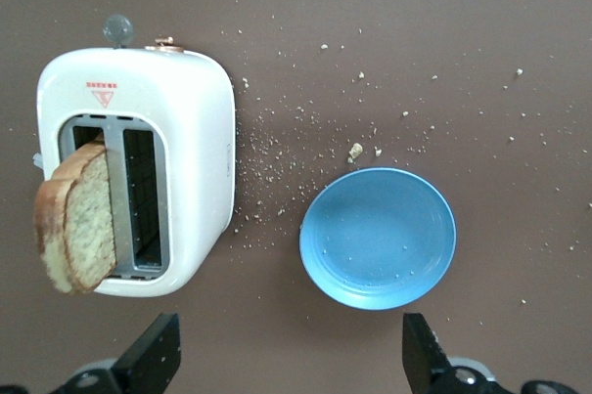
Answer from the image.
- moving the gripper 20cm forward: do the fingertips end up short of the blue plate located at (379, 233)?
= yes
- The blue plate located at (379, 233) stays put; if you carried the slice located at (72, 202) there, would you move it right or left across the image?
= right
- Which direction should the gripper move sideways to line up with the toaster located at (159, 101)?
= left
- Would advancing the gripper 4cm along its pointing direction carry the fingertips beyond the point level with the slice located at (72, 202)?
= no
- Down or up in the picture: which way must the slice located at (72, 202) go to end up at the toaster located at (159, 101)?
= up
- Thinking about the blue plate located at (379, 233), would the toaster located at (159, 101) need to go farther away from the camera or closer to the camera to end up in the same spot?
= farther
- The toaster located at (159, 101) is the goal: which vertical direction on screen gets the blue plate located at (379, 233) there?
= up
